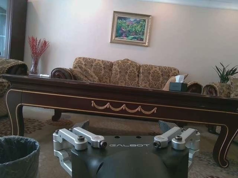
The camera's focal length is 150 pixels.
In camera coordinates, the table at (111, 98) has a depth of one hundred one centimetres.
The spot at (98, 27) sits three hundred five centimetres from the camera.
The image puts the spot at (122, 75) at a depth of two hundred seventy-six centimetres.
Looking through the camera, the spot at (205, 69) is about three hundred six centimetres away.
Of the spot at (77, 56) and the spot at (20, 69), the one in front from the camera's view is the spot at (20, 69).
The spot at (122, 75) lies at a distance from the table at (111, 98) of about one hundred seventy-nine centimetres.
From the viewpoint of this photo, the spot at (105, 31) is three hundred five centimetres away.
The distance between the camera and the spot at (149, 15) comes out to three hundred three centimetres.
